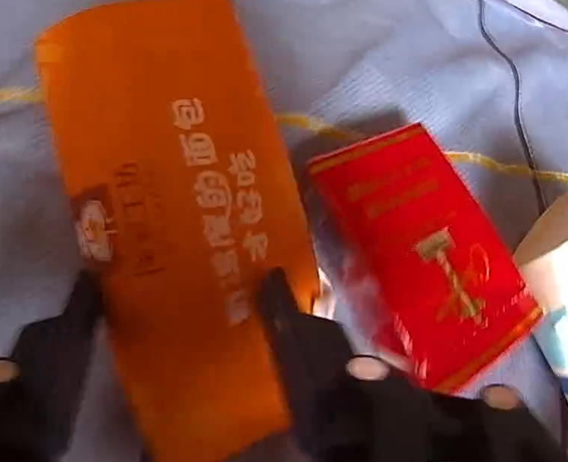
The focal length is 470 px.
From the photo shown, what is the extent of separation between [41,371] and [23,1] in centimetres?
19.2

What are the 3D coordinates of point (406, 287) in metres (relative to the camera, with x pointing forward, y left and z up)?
(0.138, -0.038, -0.018)

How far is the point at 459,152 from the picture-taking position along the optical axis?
0.20 m

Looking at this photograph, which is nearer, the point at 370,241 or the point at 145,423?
the point at 145,423

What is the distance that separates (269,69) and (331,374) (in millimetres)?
144

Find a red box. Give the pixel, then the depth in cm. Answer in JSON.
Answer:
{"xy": [417, 248], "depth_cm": 14.5}

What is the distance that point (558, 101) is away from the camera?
0.786 ft

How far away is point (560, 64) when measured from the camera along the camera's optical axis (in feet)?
0.85

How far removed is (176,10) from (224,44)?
0.062 ft

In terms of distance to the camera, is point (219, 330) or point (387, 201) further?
point (387, 201)

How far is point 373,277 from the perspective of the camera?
0.14 metres

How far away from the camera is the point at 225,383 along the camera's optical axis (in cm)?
11.7

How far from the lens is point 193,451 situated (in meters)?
0.11

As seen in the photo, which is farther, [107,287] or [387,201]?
[387,201]

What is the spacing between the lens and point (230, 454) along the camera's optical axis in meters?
0.12

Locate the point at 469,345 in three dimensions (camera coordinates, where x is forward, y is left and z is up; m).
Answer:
(0.133, -0.058, -0.036)

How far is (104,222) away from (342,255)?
74 millimetres

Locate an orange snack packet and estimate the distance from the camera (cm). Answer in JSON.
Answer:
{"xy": [168, 158], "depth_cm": 11.8}

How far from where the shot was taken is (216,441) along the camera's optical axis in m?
0.12
